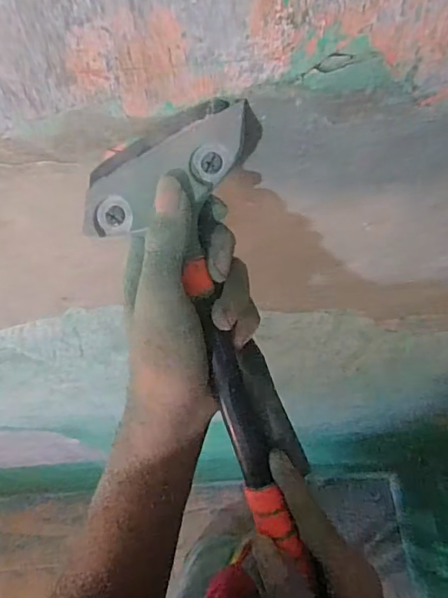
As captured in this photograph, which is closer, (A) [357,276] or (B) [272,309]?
(A) [357,276]

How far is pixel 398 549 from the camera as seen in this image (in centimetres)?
166.2

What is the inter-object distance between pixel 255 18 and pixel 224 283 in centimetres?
13.1

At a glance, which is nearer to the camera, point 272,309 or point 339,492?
point 272,309

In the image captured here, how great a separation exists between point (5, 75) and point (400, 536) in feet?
5.926

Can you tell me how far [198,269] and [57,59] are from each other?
121 mm

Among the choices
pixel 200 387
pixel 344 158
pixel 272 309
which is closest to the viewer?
pixel 200 387

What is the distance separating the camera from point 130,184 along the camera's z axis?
0.271m

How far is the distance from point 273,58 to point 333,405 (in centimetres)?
65.8

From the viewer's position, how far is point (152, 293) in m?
0.249

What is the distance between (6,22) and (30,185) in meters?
0.108

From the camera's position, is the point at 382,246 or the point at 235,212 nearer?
the point at 235,212

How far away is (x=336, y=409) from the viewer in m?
0.832

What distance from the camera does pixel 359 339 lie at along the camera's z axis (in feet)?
1.976

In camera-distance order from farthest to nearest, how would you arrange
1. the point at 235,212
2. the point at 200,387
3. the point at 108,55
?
the point at 235,212, the point at 200,387, the point at 108,55

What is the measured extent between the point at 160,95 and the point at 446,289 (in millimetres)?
358

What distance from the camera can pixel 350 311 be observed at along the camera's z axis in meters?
0.526

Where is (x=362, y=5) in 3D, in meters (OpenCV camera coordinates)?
(0.061, -0.128, 0.222)

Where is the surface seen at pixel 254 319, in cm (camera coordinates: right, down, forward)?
(1.8, 1.2, 29.9)

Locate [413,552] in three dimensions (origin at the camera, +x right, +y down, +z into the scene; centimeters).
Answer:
(60.2, 80.7, 159.9)

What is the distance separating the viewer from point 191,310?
0.265m

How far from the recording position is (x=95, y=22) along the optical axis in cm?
21.9

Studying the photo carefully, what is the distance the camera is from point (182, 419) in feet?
0.906
